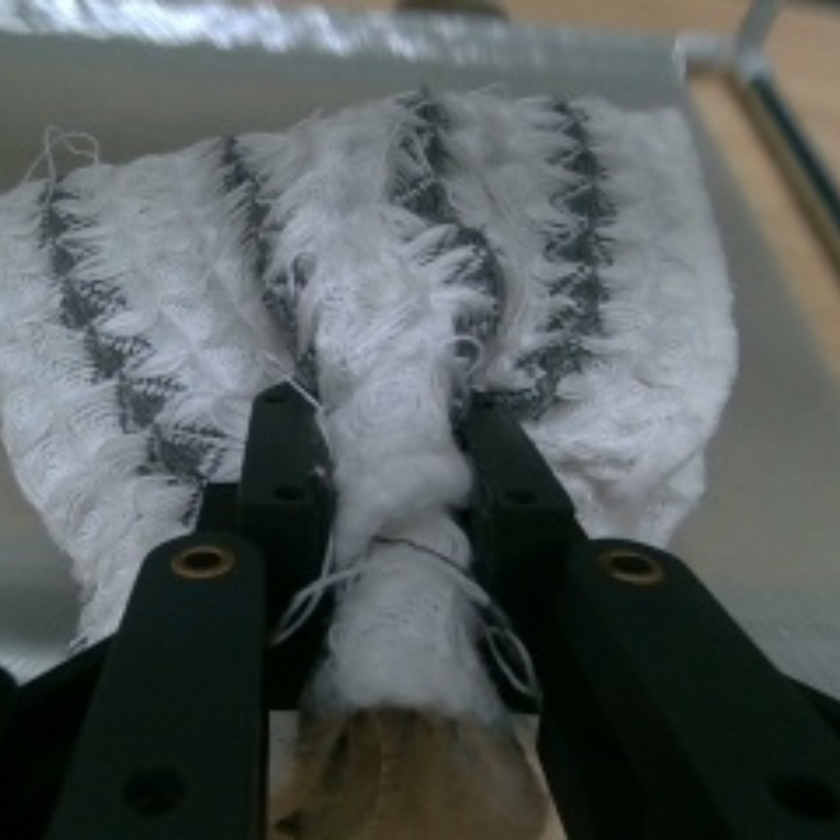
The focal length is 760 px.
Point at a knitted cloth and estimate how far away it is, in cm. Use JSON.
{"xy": [432, 250], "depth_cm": 10.9}
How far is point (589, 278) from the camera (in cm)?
11.0
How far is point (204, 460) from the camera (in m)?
0.10
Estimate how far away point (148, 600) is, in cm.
6.7
